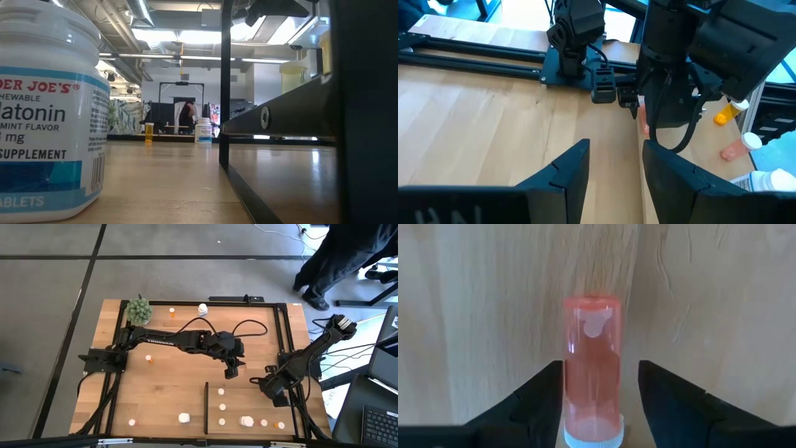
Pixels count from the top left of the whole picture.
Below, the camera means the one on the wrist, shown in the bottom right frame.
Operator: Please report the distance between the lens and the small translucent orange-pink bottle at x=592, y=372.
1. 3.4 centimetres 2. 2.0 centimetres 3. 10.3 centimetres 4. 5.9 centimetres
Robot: 3
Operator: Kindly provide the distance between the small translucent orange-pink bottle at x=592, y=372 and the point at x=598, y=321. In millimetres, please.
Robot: 21 millimetres
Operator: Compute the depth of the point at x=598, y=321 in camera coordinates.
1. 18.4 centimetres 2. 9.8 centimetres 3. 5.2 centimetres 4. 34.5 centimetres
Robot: 2
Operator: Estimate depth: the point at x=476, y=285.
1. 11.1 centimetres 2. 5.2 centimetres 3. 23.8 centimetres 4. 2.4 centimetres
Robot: 1
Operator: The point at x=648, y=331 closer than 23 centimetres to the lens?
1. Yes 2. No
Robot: 1
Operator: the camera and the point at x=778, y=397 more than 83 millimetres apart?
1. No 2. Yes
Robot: 2
